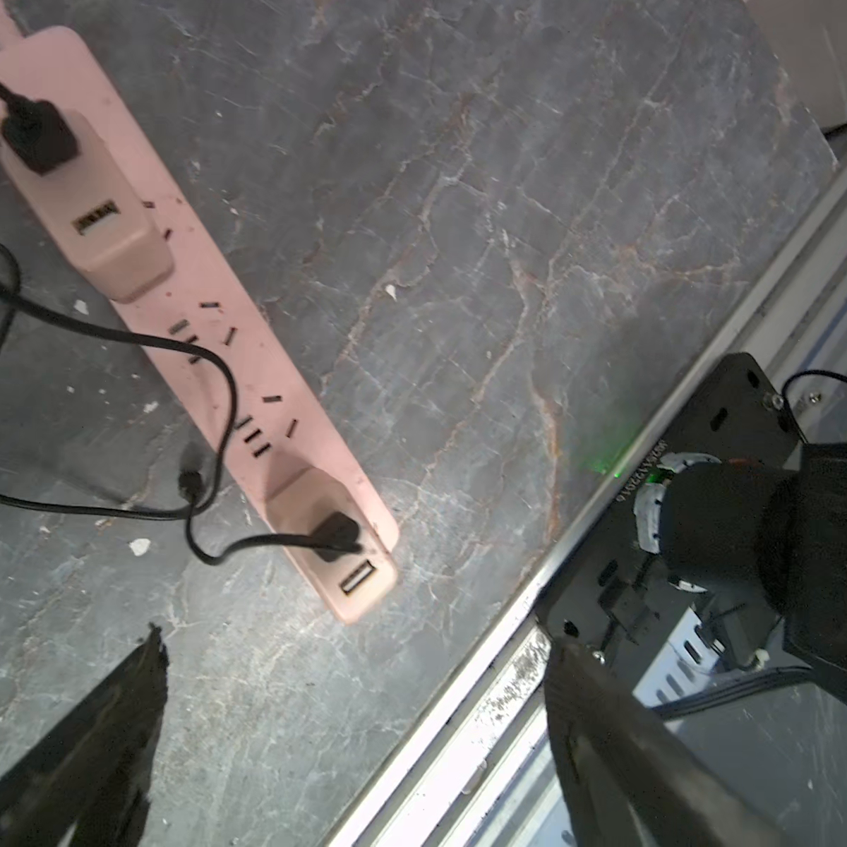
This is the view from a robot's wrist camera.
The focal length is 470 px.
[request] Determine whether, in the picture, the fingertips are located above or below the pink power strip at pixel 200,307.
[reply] below
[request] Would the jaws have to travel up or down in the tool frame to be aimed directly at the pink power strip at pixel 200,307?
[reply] up
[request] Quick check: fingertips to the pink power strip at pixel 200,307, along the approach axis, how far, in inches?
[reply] approx. 4.5 in
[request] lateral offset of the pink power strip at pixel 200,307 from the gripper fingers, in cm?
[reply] 5.9 cm left
